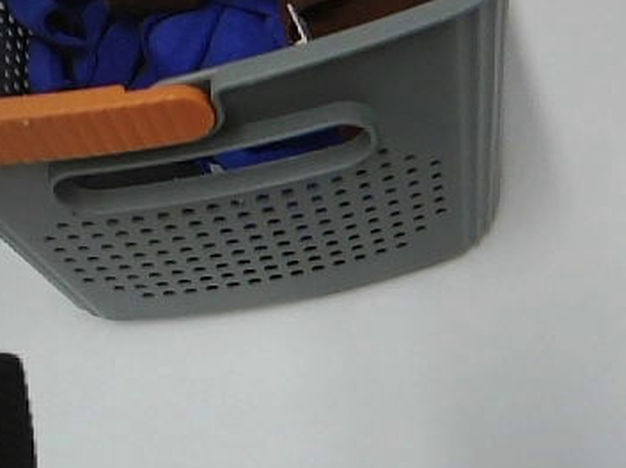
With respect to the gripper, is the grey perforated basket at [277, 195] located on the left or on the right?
left

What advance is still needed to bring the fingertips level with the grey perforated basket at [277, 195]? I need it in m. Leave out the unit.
0.226

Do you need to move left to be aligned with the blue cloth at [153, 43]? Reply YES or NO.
YES.

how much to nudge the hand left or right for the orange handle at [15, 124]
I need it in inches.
left by 4.5

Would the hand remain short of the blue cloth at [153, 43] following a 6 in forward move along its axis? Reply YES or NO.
YES.

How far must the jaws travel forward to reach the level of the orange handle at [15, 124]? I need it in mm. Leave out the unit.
171

